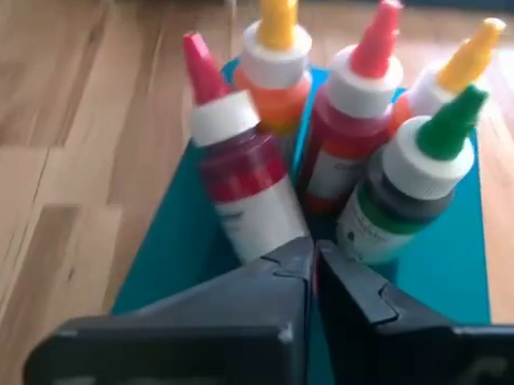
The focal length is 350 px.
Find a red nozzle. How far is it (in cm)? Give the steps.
Location: (209, 86)
Opposite edges: (191, 33), (213, 99)
Size in pixels = sqrt((213 - 191)**2 + (99 - 33)**2) = 70 px
Real size ~ 2.4 cm
Depth = focal length * real size / size in pixels = 350 * 2.4 / 70 = 12.0 cm
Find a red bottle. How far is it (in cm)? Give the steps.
Location: (352, 107)
Opposite edges: (315, 99), (390, 114)
Size in pixels = sqrt((390 - 315)**2 + (114 - 99)**2) = 76 px
Real size ~ 3.2 cm
Depth = focal length * real size / size in pixels = 350 * 3.2 / 76 = 14.7 cm
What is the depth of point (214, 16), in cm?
29.3
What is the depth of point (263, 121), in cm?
15.2
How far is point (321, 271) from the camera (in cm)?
9.1
